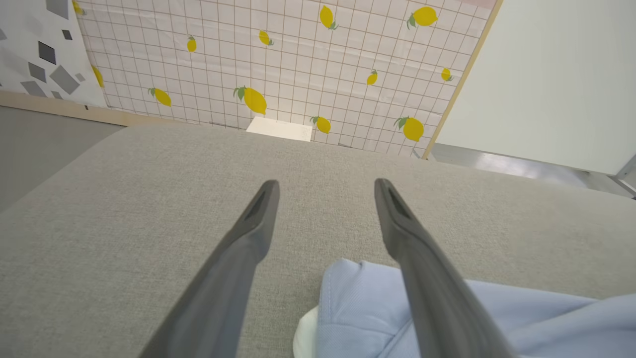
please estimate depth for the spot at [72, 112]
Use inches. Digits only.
36.6
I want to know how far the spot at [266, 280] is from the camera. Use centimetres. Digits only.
20.0
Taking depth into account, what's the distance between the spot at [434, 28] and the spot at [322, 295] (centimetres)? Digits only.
80.4
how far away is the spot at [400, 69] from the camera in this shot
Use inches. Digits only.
30.4
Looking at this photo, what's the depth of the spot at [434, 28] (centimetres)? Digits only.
69.7
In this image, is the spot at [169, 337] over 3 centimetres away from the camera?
Yes.
